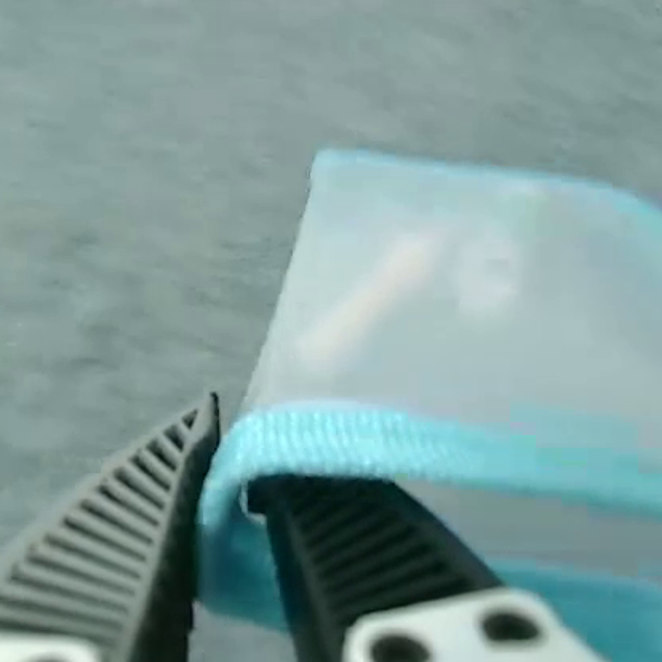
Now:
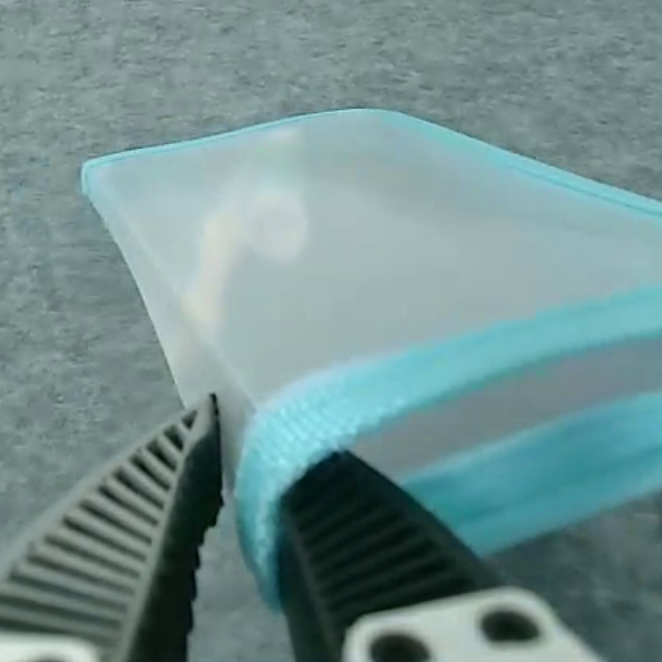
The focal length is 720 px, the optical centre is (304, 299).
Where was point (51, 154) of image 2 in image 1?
[202, 156]
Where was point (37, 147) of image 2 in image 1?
[188, 148]
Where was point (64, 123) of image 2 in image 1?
[211, 125]
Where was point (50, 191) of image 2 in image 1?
[193, 188]
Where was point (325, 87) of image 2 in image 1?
[462, 111]
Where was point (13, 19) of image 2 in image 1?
[160, 19]
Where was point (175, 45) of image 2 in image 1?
[315, 57]
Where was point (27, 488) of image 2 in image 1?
hidden
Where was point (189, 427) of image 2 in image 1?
on the gripper
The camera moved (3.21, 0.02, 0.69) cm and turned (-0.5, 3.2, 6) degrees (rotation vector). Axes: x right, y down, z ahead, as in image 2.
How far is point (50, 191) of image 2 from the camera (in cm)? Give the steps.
In image 1: (193, 188)
Lens distortion: small
With the camera's turn undone = (193, 188) rotated by (0.5, -3.2, -6) degrees = (140, 195)
Parallax in x = 140 - 50 = 90 px
Pixels from centre = 140 - 304 = -164 px
Depth = (focal length × move right - pixels from centre × move ahead) / parallax = (720 × 3.21 - (-164) × 0.69) / 90 = (2311.2 - (-113.16)) / 90 = 2424.36 / 90 = 26.9 cm
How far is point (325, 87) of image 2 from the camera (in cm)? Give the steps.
In image 1: (462, 111)
Lens distortion: small
With the camera's turn undone = (462, 111) rotated by (0.5, -3.2, -6) degrees = (400, 93)
Parallax in x = 400 - 325 = 75 px
Pixels from centre = 400 - 304 = 96 px
Depth = (focal length × move right - pixels from centre × move ahead) / parallax = (720 × 3.21 - 96 × 0.69) / 75 = (2311.2 - 66.24) / 75 = 2244.96 / 75 = 29.9 cm
